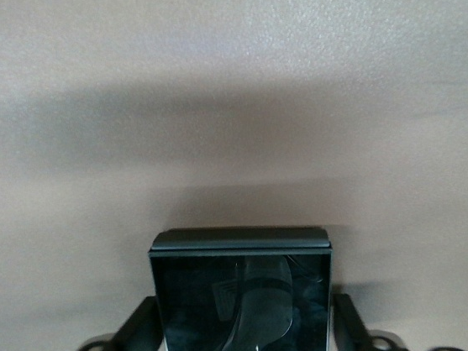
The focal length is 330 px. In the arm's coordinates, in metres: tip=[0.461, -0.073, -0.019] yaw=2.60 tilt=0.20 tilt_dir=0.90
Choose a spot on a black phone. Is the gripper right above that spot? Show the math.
Black phone: pixel (242, 269)
Where the gripper would land: (247, 304)
Offset right in the image ≈ 0.001 m
Offset up in the image ≈ 0.036 m
Image right, in the arm's axes = (cos(yaw), sin(yaw)) = (cos(2.60), sin(2.60)) = (-0.857, 0.516)
Image up, in the arm's axes = (-sin(yaw), cos(yaw)) = (-0.516, -0.857)
Move = offset right × image right + offset up × image up = 0.001 × (-0.857, 0.516) + 0.036 × (-0.516, -0.857) = (-0.019, -0.030) m
New position = tip + move = (0.461, -0.073) + (-0.019, -0.030) = (0.442, -0.103) m
Length of the move = √((-0.019)² + (-0.030)²) = 0.036 m
Lined up (within 0.02 m)? 0.036 ≥ 0.02, so no
